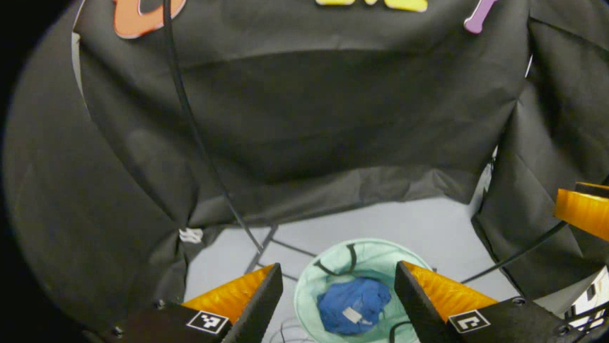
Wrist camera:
The camera's distance to the pale grey floor seen at column 385, row 223 comes out to 1143 millimeters.
The distance between the lens and the spot at pixel column 426, row 213 is 1151 millimeters.
Between the green laundry hamper seen at column 315, row 280 and the spot at pixel column 297, row 152, the one that lies farther from the camera is the spot at pixel column 297, row 152.
Relative to the camera, the spot at pixel column 292, row 135 sits at a depth of 781 millimeters.
The extra depth of the spot at pixel column 428, row 228 over the spot at pixel column 325, row 167 is 145 millimeters.
In camera coordinates, the spot at pixel column 382, row 169 has a depth of 1007 millimeters.
The distance between the lens and the spot at pixel column 510, row 68 is 535 millimeters.
